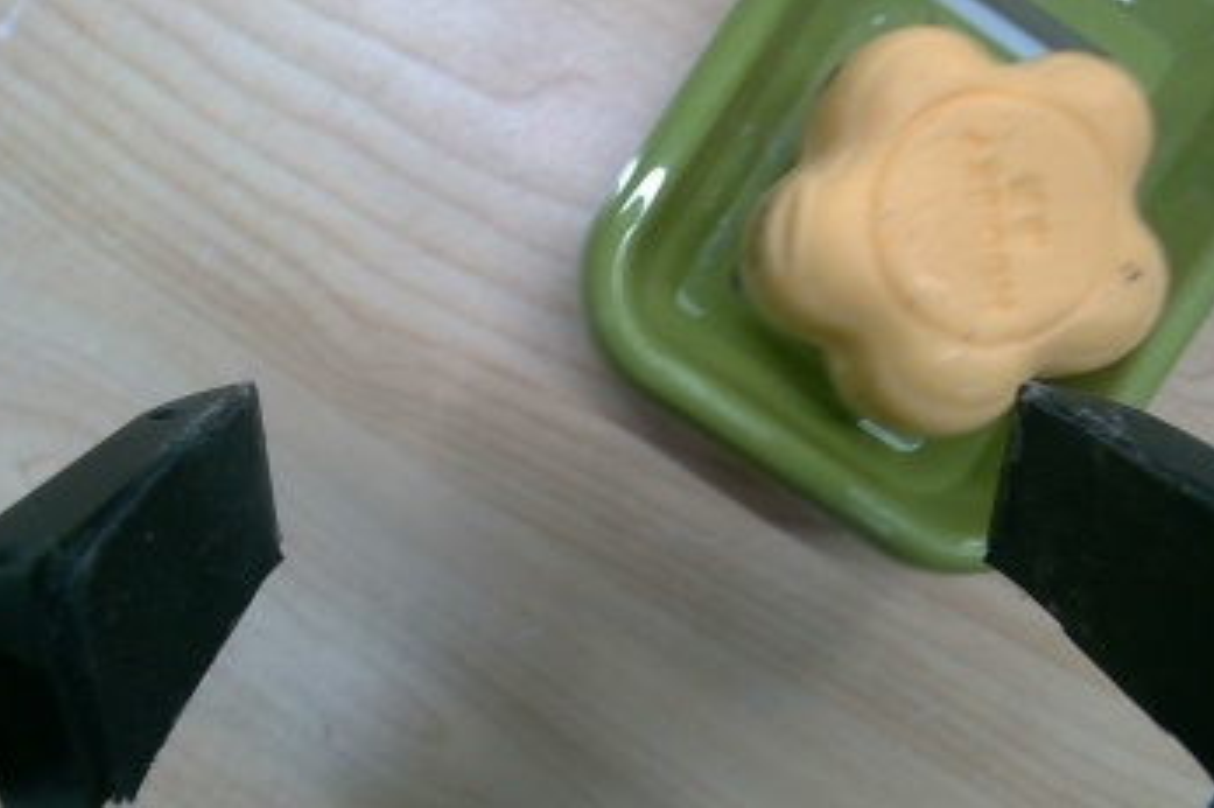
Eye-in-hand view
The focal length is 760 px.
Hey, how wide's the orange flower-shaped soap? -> 2.5 in.
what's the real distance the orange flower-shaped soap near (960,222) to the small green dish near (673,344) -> 1.8 in.
